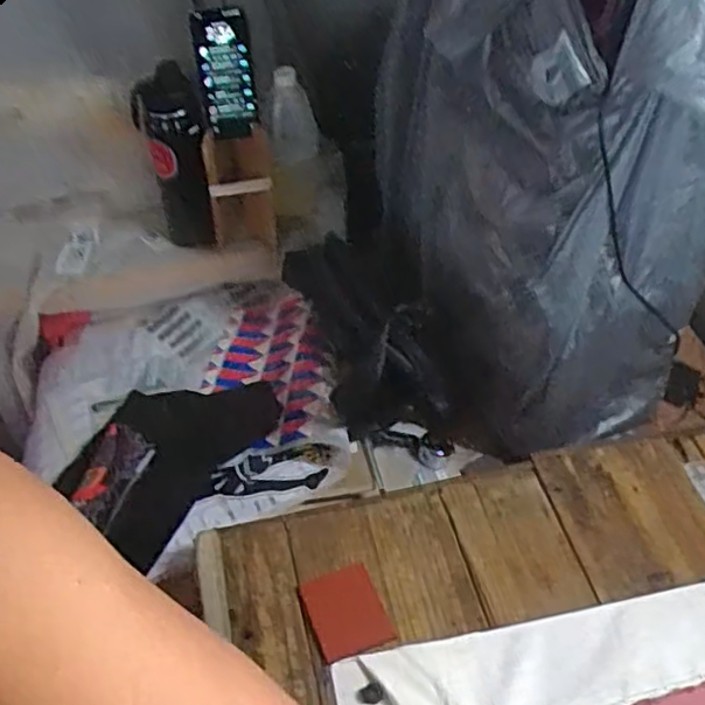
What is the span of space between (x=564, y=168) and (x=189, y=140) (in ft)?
1.798

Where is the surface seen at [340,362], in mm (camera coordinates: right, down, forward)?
(-18, 14, 1061)

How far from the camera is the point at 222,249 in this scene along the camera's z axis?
1.179 meters

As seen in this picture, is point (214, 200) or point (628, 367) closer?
point (628, 367)

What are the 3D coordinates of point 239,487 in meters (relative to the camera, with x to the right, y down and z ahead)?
(-0.149, 0.179, 0.974)

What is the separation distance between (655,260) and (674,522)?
311 millimetres

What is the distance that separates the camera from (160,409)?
1.069 m

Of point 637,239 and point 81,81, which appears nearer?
point 637,239

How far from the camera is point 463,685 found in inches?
21.57

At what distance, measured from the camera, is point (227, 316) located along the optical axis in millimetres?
1174

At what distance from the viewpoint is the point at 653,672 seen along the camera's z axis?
0.561 m

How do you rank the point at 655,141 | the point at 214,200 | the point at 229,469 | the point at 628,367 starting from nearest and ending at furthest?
1. the point at 655,141
2. the point at 628,367
3. the point at 229,469
4. the point at 214,200

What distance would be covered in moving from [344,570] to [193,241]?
0.612 m

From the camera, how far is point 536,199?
77.5cm

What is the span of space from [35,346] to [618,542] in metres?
0.908

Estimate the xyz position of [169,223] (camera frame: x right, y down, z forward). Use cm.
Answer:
(-29.1, -20.5, 116.9)

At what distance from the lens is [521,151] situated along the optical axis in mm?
771

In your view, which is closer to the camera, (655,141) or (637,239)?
(655,141)

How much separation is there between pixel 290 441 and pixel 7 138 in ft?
2.096

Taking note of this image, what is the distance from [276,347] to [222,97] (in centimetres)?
37.6

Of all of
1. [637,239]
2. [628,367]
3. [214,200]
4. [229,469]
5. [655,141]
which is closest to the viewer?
[655,141]

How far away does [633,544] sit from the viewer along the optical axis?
83.6cm

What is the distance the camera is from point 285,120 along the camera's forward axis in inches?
46.79
